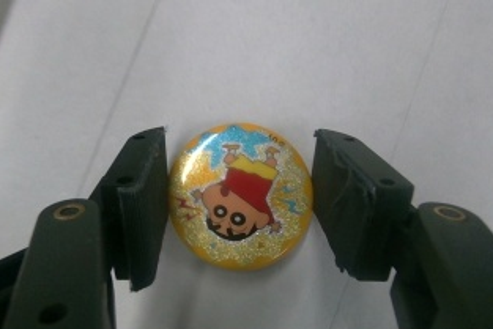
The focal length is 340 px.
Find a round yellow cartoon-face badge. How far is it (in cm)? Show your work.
Location: (241, 184)
Edge pixels: (240, 123), (240, 268)
Apparent span = 268 - 123 = 145 px
Actual span ~ 4.1 cm
Depth = focal length * actual span / apparent span = 340 * 4.1 / 145 = 9.6 cm
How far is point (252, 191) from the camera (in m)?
0.095
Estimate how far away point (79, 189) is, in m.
0.116
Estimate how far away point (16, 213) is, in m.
0.117
